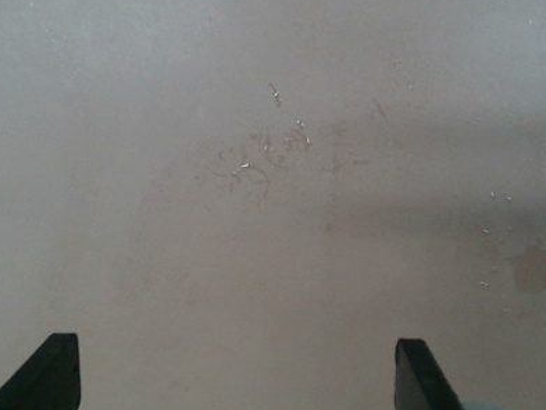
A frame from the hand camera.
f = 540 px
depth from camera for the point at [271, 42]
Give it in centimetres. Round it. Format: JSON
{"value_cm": 55}

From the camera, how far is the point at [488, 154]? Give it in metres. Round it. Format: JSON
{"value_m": 0.57}

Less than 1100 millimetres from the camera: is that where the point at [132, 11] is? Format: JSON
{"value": true}

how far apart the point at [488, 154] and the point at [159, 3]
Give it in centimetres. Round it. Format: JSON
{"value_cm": 38}

